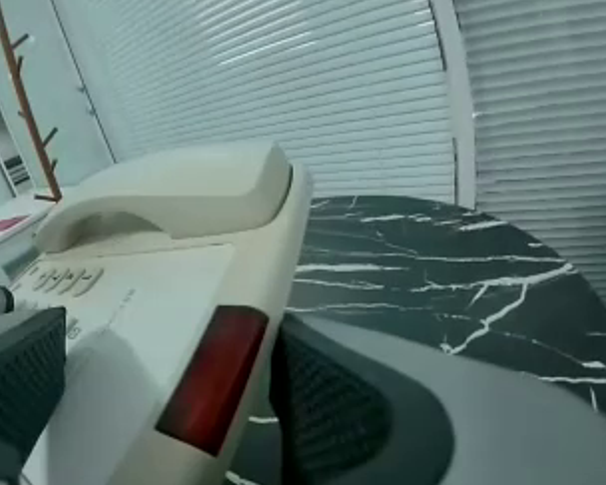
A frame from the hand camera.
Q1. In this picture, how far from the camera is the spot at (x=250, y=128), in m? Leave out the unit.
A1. 0.728

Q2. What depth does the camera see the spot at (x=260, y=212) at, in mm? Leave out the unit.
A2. 99

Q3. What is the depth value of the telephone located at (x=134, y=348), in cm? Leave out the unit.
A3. 7.9

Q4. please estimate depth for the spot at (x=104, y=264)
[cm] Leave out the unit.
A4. 10.2

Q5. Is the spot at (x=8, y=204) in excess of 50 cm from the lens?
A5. yes

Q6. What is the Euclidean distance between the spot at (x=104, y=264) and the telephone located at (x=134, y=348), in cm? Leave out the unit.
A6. 4.4

